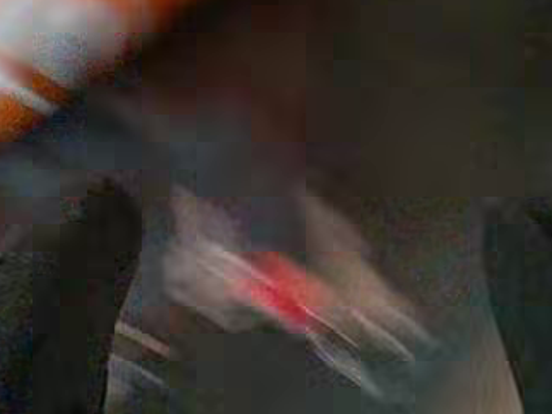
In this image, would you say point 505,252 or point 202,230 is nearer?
point 505,252

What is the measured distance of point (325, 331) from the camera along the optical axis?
224 mm

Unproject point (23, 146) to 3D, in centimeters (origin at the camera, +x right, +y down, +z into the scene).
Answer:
(-10.4, -2.5, 28.3)

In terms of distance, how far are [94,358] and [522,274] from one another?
0.054 m

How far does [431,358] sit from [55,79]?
18.5 cm

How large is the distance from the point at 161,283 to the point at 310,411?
0.066 meters

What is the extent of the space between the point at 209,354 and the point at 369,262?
61 mm

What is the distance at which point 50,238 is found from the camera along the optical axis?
0.077 metres

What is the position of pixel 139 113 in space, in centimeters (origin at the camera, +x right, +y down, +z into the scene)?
(-5.7, -3.9, 28.7)

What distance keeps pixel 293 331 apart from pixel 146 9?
0.529 feet

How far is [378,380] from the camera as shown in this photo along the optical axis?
0.215 m

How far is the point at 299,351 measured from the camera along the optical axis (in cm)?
22.2

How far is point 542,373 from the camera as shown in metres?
0.086

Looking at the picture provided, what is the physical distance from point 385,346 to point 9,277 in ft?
0.544

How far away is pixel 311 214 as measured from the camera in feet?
0.818

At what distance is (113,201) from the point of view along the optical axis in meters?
0.093

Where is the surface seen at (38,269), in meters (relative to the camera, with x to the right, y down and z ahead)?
(-0.025, 0.006, 0.072)

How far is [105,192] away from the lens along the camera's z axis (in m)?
0.093

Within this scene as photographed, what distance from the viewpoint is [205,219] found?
0.252 metres
